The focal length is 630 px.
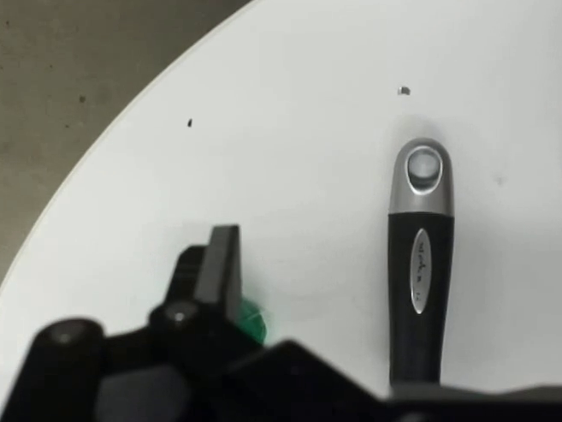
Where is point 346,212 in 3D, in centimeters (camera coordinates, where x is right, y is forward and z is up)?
(3.2, 30.4, -0.1)

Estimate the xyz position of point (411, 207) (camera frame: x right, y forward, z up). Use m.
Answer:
(0.058, 0.278, 0.002)

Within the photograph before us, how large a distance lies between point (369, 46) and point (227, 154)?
0.085 m

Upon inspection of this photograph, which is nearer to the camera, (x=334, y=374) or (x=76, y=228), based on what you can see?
(x=334, y=374)

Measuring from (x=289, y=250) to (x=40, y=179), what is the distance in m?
0.978

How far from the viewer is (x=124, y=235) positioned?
330mm

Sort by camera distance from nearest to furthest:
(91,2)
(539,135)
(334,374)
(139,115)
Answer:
(334,374) → (539,135) → (139,115) → (91,2)

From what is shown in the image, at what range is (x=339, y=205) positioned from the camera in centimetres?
30.3

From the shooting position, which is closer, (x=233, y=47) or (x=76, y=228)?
(x=233, y=47)

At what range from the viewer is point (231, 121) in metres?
0.301

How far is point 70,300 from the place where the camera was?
0.346m

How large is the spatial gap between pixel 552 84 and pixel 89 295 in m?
0.254

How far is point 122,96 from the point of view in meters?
1.100

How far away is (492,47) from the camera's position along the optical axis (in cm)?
26.9

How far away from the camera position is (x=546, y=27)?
26.3 cm

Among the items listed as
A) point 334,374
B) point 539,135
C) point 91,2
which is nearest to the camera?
point 334,374

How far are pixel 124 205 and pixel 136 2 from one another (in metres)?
0.819

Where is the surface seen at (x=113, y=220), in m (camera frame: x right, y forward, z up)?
(-0.087, 0.328, -0.005)

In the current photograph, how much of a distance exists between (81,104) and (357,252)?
36.48 inches

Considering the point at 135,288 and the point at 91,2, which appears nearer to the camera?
the point at 135,288

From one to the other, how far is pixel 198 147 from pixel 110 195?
55 mm

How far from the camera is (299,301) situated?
32.2 centimetres

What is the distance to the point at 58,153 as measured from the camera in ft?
3.793
